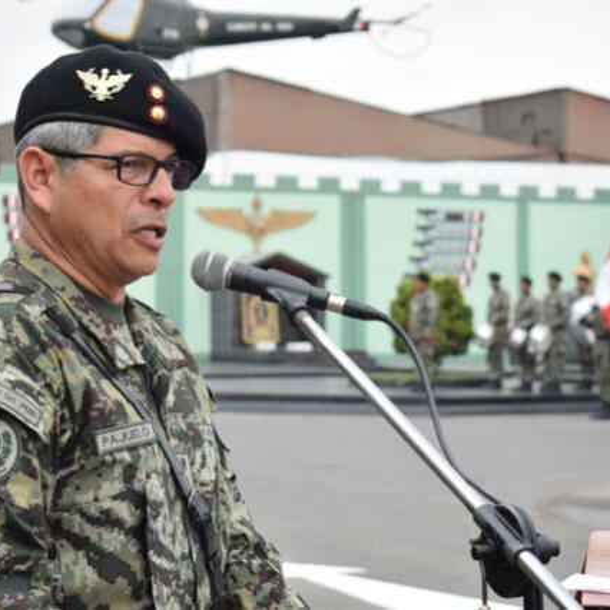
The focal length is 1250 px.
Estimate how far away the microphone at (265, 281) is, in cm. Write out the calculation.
Edge pixels: (192, 259), (387, 322)
Physical size across the view ≈ 36.9 cm
Size in the image = √((387 − 192)² + (322 − 259)²) = 205 px
Distance = focal length × physical size / size in the image = 1250 × 36.9 / 205 = 225.0 cm
